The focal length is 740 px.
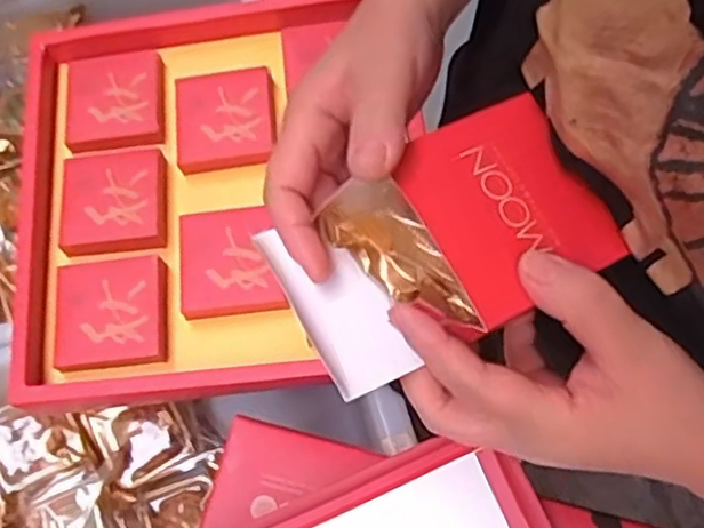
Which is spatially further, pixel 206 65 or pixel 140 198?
pixel 206 65

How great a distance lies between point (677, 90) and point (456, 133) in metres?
0.095

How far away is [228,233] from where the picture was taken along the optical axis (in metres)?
0.607

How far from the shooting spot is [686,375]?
283 millimetres

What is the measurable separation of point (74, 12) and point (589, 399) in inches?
27.34

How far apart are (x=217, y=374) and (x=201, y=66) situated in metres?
0.306

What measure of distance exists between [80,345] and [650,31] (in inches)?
19.16

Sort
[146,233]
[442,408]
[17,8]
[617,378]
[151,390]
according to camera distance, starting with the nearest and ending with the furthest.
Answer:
1. [617,378]
2. [442,408]
3. [151,390]
4. [146,233]
5. [17,8]

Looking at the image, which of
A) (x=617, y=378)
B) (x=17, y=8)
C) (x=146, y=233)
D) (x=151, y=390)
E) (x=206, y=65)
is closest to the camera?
(x=617, y=378)

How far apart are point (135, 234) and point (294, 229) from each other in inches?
13.76

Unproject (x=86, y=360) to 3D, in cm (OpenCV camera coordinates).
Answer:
(-21.1, 7.7, 58.4)

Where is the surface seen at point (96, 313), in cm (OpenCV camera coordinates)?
(-20.6, 4.0, 59.5)

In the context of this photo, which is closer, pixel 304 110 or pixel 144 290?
pixel 304 110

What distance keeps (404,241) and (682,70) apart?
0.406 ft

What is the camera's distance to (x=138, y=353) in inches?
22.84

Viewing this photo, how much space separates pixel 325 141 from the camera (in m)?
0.325

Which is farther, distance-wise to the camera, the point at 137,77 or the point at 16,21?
the point at 16,21

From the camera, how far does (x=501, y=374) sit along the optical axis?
0.285 m

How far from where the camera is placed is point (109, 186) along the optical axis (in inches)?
24.89

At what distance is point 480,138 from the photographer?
0.313 metres

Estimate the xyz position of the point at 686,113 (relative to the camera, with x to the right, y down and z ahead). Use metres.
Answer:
(0.111, -0.050, 0.245)

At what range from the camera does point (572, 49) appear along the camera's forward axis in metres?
0.273

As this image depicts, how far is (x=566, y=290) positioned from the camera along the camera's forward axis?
0.929 ft
